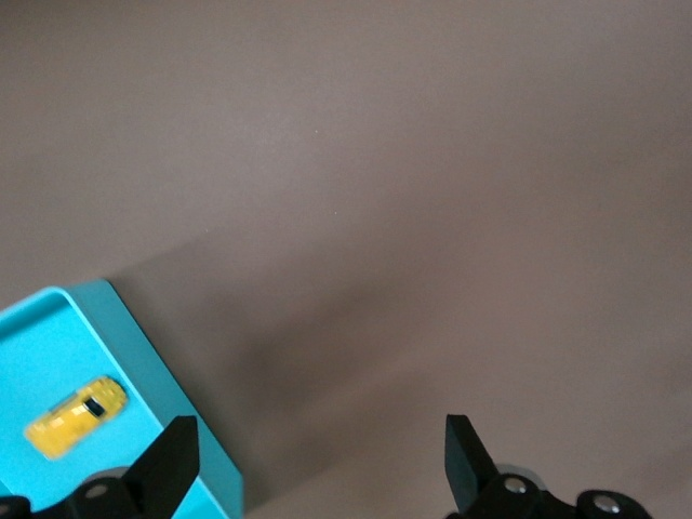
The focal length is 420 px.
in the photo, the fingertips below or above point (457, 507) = above
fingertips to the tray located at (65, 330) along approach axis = 299 mm
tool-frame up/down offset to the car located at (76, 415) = 129 mm down
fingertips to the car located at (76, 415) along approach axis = 280 mm
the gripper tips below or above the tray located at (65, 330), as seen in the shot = below
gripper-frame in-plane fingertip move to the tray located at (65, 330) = 309 mm left, 38 mm down
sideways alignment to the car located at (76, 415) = 290 mm left
